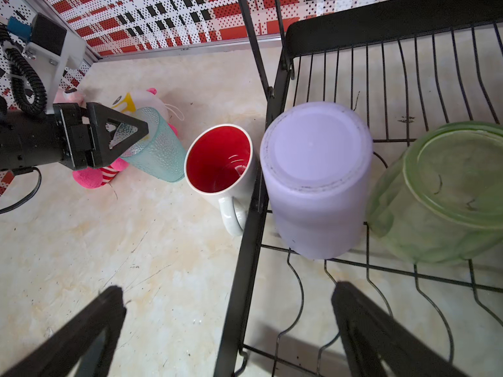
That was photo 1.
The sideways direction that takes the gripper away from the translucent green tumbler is left.
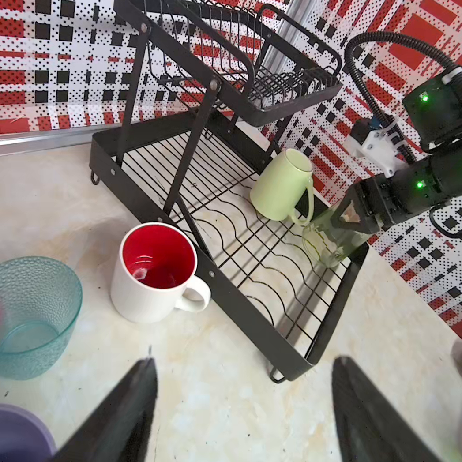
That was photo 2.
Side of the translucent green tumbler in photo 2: right.
